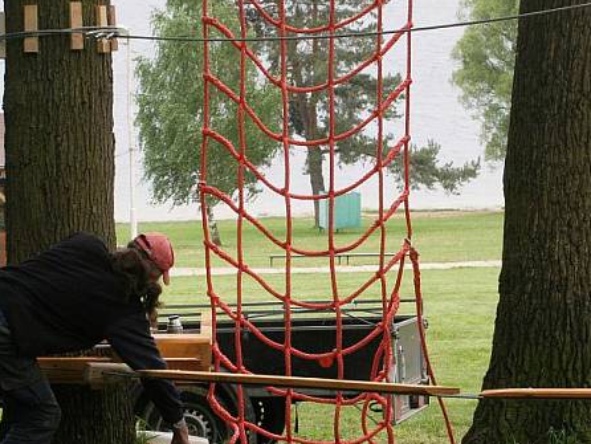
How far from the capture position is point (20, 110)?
44.3 ft

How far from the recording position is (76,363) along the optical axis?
13166mm

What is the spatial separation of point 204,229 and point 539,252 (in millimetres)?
2218

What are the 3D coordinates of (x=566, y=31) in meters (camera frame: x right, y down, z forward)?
(1.26, -0.89, 14.11)

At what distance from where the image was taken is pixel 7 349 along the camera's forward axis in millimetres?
12414

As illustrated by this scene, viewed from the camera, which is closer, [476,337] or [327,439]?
[327,439]

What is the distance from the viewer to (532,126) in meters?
14.2

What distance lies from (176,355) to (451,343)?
19.0 meters

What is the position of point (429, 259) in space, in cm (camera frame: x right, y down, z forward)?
(311, 86, 7005)

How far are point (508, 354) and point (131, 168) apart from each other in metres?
60.3

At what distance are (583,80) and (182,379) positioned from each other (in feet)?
8.72

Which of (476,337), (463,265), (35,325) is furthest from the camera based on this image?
(463,265)

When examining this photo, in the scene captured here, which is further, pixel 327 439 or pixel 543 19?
pixel 327 439

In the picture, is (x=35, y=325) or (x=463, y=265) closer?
(x=35, y=325)

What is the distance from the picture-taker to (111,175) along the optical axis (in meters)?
13.9

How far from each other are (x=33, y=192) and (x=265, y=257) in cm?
5584

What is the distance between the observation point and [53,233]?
13.5m

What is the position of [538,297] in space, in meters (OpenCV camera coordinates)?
(1.12, 0.35, 14.02)

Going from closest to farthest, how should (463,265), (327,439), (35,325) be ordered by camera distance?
(35,325) < (327,439) < (463,265)

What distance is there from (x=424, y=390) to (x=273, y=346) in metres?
5.21

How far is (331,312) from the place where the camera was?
21156mm

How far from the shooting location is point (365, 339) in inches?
639

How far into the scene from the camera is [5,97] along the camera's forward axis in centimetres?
1359
